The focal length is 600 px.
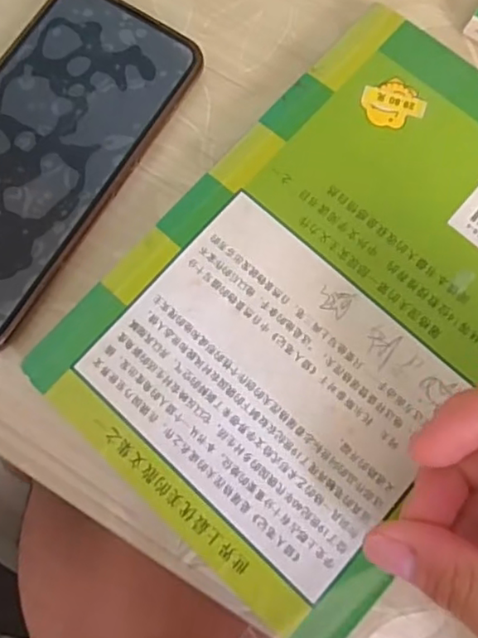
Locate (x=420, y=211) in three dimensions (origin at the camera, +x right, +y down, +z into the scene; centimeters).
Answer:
(6.9, -4.2, 23.1)

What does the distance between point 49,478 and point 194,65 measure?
0.570 feet

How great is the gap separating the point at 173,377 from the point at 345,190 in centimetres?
9.7

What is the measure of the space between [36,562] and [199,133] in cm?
27.8

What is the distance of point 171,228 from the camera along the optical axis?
9.01 inches

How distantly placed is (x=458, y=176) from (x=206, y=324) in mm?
113

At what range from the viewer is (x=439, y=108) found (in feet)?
0.776

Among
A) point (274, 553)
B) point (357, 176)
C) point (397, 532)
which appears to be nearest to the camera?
point (397, 532)

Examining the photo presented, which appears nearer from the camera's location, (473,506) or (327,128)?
(473,506)

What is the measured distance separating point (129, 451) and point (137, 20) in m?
0.175

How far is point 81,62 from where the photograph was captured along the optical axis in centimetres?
24.1

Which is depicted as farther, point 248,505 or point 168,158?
point 168,158

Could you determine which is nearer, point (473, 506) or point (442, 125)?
point (473, 506)

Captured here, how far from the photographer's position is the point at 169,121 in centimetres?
24.9

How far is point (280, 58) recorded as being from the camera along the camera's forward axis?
0.257 m

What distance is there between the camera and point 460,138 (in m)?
0.234

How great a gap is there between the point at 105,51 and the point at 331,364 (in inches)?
6.19

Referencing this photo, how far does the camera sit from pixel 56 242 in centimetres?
23.0

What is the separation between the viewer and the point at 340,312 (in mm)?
223

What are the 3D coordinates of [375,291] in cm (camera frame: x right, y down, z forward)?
(5.0, -1.1, 22.5)

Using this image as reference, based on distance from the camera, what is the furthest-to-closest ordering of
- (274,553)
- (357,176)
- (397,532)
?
(357,176)
(274,553)
(397,532)

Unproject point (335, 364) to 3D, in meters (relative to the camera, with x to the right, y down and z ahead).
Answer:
(0.035, 0.015, 0.219)

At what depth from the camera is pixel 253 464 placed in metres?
0.214
